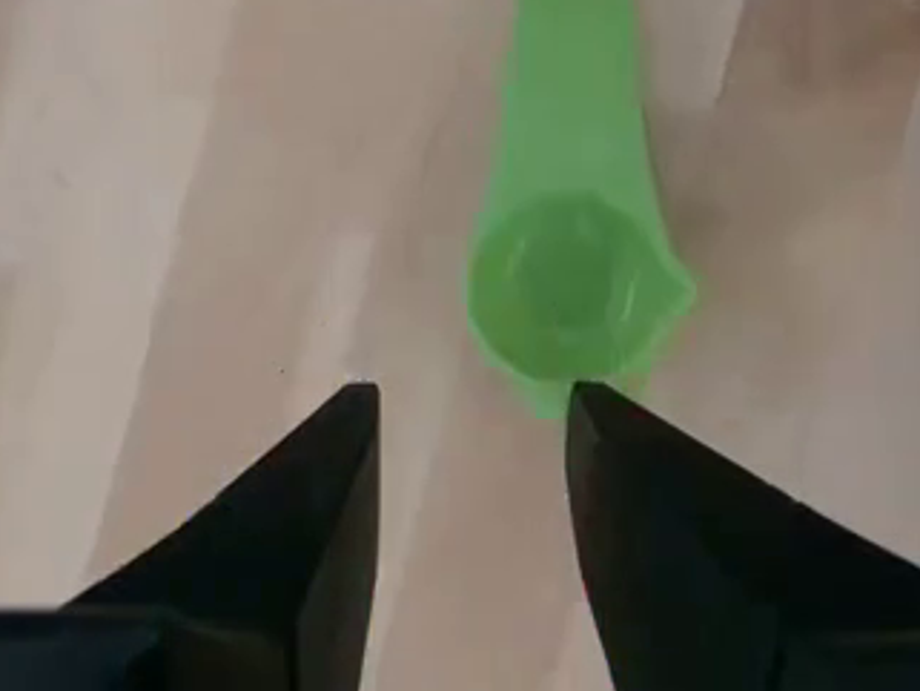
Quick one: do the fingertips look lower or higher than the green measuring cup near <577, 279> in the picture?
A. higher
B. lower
B
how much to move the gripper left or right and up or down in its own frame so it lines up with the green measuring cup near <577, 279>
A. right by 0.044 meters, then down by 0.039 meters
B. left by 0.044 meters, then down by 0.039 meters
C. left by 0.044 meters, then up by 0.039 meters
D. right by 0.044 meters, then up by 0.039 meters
A
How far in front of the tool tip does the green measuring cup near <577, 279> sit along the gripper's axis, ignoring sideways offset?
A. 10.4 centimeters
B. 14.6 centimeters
B
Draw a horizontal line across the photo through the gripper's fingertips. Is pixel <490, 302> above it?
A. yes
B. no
A
